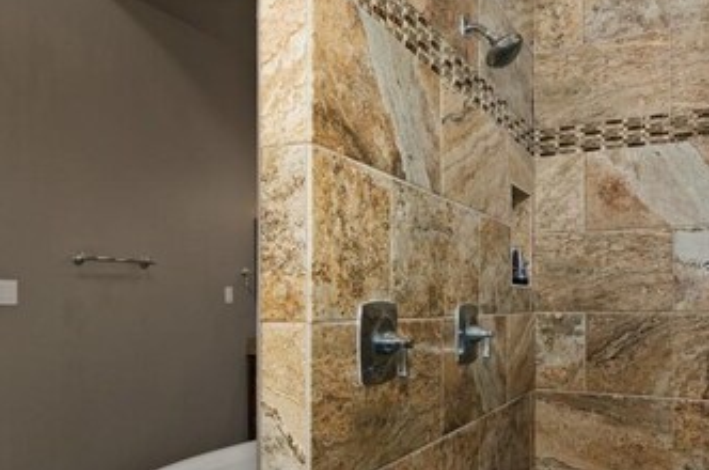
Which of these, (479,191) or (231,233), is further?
(231,233)

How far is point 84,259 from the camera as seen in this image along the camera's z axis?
3.14 m

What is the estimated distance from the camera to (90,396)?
10.3 ft

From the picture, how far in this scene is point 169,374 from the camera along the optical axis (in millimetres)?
3569

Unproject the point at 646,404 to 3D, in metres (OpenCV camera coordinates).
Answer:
(1.01, 0.59, 2.10)

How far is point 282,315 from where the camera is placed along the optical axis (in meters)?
1.05

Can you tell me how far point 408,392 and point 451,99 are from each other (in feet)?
2.49

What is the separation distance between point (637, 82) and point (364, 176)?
4.81ft

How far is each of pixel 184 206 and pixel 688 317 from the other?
8.92ft

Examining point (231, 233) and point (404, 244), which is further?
point (231, 233)

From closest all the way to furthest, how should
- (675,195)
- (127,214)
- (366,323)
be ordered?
(366,323) → (675,195) → (127,214)

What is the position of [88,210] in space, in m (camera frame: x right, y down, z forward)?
(-1.32, -0.11, 3.22)

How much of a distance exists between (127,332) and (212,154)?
4.00 feet

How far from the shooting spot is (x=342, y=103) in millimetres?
1170

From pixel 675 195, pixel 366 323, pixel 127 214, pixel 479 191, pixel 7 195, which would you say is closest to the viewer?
pixel 366 323

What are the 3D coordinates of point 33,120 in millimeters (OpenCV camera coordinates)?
(-1464, -506, 3005)

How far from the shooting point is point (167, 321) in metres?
3.58

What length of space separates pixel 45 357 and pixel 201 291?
3.41 ft

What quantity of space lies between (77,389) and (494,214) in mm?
2290

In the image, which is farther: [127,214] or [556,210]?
[127,214]

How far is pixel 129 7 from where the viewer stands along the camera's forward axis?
351cm

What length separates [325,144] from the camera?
111 centimetres

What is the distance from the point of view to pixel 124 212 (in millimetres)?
3398
